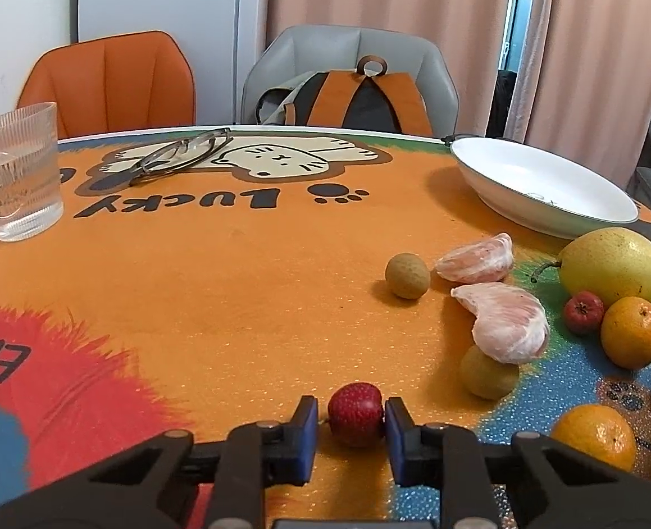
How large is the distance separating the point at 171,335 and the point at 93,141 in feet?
1.480

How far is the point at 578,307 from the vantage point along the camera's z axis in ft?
0.703

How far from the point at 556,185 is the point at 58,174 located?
1.649 ft

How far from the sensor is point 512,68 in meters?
1.497

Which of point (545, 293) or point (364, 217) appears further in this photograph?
point (364, 217)

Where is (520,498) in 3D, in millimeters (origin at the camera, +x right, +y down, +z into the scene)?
(42, 50, 74)

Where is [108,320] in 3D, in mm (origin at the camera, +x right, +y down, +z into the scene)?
(-120, 28, 207)

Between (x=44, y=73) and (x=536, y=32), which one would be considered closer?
(x=44, y=73)

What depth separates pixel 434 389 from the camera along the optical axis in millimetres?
182

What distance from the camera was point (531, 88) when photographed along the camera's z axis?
145.7 cm

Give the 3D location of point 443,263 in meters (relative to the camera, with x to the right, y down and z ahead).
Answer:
(0.071, -0.001, 0.246)

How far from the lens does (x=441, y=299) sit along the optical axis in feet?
0.788

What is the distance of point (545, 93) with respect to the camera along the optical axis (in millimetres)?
1467

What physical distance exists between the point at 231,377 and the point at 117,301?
9.3cm

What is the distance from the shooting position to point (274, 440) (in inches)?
4.09

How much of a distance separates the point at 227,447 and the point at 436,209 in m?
0.305

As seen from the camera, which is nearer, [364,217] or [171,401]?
[171,401]

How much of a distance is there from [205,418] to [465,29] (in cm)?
165.3

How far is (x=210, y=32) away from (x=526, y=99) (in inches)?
48.51

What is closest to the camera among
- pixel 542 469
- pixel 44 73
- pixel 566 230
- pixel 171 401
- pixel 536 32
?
pixel 542 469

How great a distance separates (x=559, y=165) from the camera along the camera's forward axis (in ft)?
1.402

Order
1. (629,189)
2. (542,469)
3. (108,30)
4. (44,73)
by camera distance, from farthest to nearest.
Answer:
(629,189) > (108,30) > (44,73) > (542,469)

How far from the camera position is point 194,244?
0.912 ft
